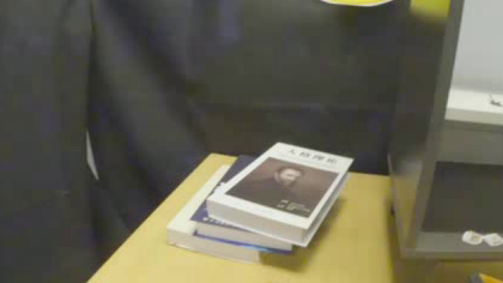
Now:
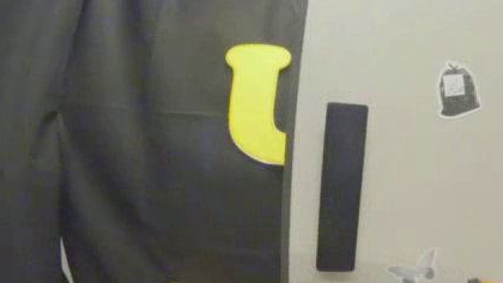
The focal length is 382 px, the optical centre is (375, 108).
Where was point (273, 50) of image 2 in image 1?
out of view
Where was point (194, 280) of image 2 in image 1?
[243, 144]
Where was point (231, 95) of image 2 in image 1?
out of view
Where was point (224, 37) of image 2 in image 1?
out of view
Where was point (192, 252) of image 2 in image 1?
[240, 110]
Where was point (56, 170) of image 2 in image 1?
[86, 34]
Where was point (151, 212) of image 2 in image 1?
[195, 69]
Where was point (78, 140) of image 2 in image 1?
out of view
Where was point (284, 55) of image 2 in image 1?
out of view
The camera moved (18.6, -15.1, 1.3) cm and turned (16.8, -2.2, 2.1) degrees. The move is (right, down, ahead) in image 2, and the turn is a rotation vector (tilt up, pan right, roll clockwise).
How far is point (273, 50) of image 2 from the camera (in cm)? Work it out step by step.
Match in image 1: out of view, so can't triangulate
Estimated depth ≈ 90.3 cm
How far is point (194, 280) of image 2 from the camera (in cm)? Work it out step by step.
Match in image 1: (243, 144)
Lens distortion: too large to triangulate
Estimated depth ≈ 85.5 cm
